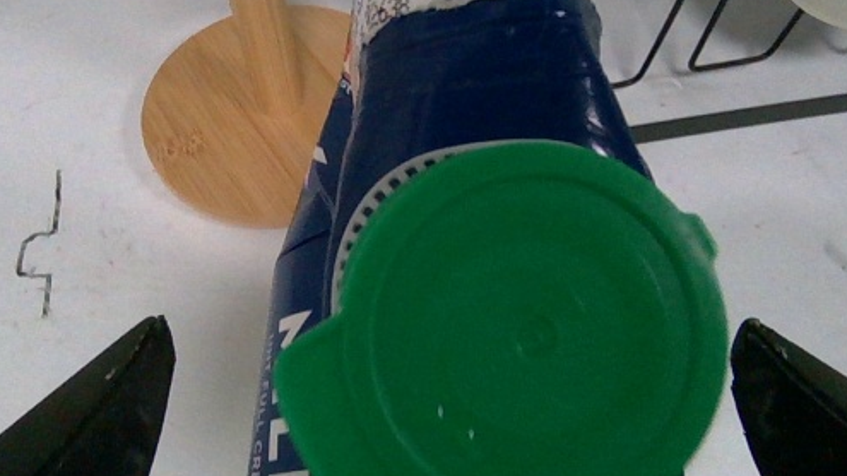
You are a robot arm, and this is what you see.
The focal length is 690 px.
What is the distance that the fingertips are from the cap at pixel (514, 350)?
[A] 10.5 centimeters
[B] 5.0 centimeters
[B]
